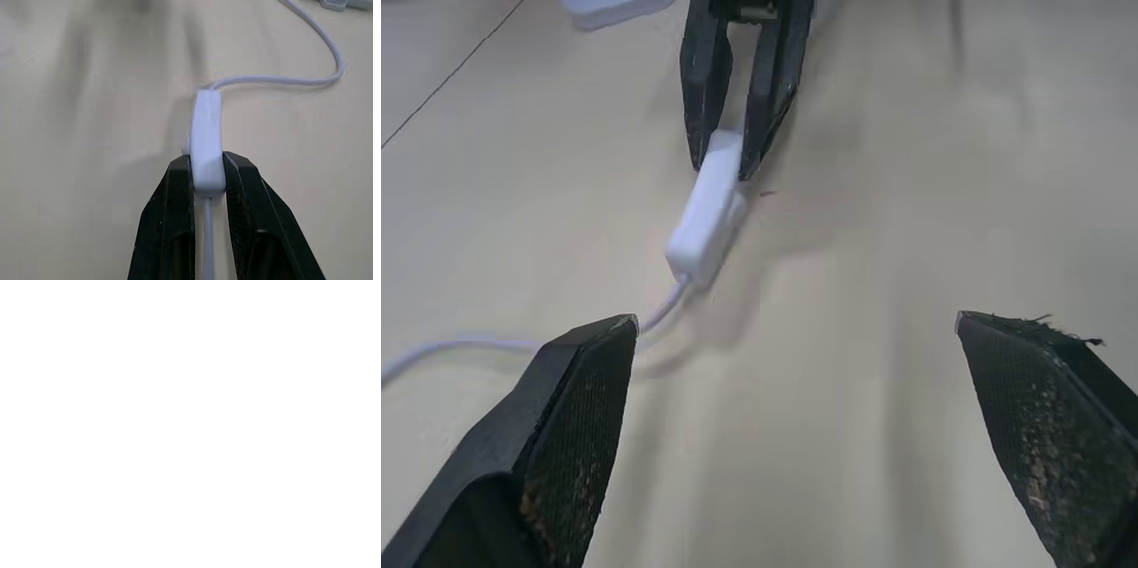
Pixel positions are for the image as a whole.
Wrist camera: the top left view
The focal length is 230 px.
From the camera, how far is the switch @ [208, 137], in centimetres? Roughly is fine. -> Roughly 10 centimetres.
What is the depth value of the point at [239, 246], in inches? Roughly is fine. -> Somewhere near 3 inches.
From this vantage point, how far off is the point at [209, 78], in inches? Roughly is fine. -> It's roughly 7 inches from the lens.
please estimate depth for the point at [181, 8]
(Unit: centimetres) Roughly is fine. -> It's roughly 20 centimetres from the lens.
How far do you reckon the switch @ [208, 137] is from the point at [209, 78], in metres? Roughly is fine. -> It comes to 0.08 metres.
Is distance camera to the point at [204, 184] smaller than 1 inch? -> No
